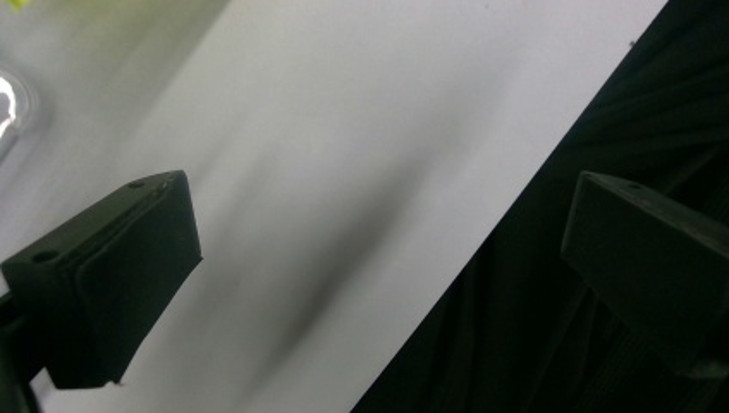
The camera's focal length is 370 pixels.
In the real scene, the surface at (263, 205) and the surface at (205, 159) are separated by 2.3 cm, point to point.
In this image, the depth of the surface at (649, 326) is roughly 7.0 cm.
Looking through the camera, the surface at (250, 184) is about 12.2 cm away.
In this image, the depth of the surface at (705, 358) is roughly 6.2 cm.
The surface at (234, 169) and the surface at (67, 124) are 5.0 cm apart.
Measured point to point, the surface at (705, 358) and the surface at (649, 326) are 0.9 cm apart.
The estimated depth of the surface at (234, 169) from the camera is 12.1 cm.
